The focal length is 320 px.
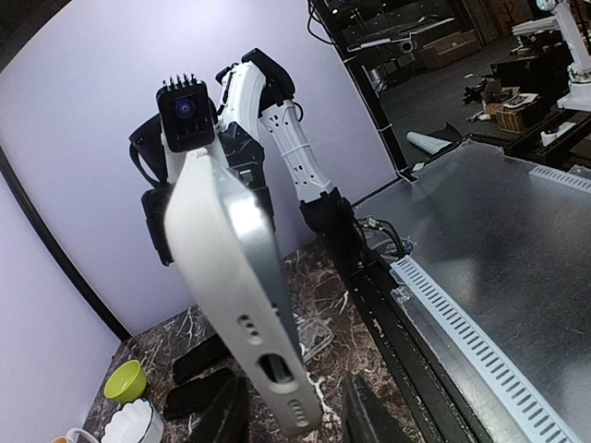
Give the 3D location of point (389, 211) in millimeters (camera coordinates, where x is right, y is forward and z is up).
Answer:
(241, 729, 25)

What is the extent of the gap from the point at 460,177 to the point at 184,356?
74.6 cm

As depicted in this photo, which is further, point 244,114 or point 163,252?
point 244,114

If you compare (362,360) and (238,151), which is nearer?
(238,151)

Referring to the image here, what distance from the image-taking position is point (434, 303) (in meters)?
0.418

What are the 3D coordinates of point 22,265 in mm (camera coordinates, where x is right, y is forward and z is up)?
(-745, 666, -121)

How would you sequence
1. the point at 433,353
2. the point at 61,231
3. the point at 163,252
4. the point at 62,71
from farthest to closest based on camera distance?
1. the point at 61,231
2. the point at 62,71
3. the point at 433,353
4. the point at 163,252

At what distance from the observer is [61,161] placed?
743mm

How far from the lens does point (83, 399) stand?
63.0 cm

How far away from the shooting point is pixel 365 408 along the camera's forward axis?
0.226 feet

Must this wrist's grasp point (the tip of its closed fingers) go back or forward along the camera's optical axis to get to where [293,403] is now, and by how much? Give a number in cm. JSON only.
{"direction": "back", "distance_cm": 2.7}

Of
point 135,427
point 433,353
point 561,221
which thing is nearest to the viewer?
point 433,353

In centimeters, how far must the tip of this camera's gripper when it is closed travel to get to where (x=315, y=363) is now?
38.7

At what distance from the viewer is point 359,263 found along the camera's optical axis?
1.956 ft

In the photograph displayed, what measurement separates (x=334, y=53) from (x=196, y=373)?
2.643 ft

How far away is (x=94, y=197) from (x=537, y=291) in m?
1.012

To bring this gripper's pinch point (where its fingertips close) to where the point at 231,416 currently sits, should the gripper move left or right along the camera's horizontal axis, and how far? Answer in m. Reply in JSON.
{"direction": "left", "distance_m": 0.017}

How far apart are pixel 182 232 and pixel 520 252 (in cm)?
50.2

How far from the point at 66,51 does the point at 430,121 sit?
3.943m

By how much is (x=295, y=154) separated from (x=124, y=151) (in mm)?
498

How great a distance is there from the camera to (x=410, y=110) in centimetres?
445.4

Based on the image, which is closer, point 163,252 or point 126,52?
point 163,252

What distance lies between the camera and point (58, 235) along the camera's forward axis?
0.815 metres

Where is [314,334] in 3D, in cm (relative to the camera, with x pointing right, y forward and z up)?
(4.4, 50.4, -18.6)

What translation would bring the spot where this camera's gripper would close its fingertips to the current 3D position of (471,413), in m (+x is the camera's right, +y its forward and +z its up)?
(0.189, 0.159, -0.146)

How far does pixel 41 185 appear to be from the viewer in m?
0.755

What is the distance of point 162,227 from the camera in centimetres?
23.5
